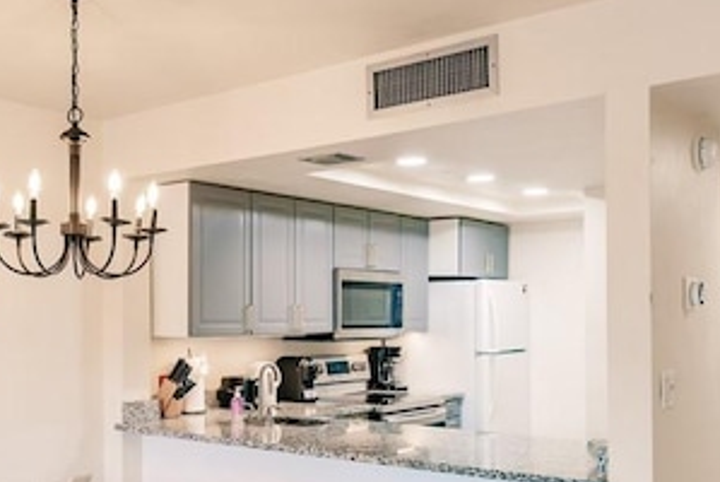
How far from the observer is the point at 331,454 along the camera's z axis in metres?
3.31

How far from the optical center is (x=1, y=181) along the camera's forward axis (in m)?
3.68

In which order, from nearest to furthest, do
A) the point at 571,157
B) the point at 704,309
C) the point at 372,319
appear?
the point at 704,309
the point at 571,157
the point at 372,319

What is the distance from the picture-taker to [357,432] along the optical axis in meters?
3.78

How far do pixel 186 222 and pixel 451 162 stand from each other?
4.25 feet

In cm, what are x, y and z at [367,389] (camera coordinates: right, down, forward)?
(4, 102, 583)

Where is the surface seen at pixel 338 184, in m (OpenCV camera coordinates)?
(-0.13, -0.29, 4.56)

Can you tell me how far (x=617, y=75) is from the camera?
2897 millimetres

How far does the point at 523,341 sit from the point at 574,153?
2809 millimetres

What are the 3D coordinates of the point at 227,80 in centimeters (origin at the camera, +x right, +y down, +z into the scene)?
(-57, -67, 360)

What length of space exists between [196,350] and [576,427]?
123 inches

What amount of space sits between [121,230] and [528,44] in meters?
2.16

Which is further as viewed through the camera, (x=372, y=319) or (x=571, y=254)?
(x=571, y=254)

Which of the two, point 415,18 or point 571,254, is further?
point 571,254

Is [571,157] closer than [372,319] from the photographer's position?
Yes

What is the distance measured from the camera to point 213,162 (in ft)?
12.5

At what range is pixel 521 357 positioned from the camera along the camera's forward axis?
6.48 m

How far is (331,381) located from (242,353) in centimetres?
67

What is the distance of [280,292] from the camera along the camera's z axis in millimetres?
4743

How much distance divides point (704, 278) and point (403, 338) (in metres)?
3.14

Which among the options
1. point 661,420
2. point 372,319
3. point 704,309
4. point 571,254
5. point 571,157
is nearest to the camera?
point 661,420

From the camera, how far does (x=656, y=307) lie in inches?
112

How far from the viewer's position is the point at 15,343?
12.0 ft
